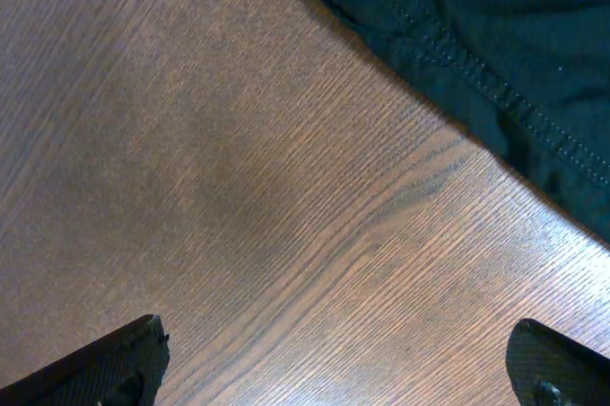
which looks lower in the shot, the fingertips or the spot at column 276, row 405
The spot at column 276, row 405 is lower in the shot.
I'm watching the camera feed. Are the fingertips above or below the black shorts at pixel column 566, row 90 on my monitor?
In the picture, the fingertips are below the black shorts at pixel column 566, row 90.
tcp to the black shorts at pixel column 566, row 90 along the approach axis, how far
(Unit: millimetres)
Still 108 millimetres.
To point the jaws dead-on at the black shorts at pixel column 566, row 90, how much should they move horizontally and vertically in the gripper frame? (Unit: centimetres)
Aligning the claw with the black shorts at pixel column 566, row 90 in the gripper frame takes 10.8 centimetres to the right and 4.7 centimetres up.
